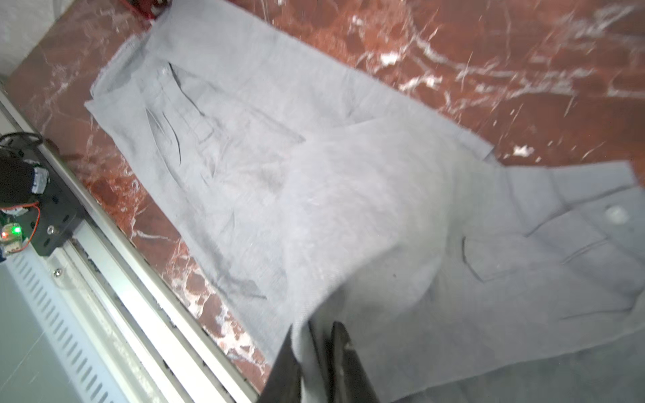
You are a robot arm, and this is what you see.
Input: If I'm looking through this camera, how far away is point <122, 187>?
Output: 29 centimeters.
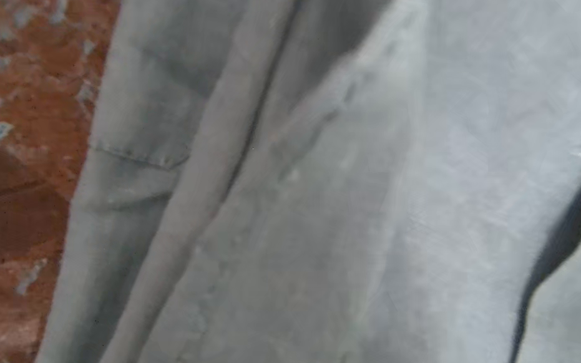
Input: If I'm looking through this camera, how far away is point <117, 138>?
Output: 10 centimeters.
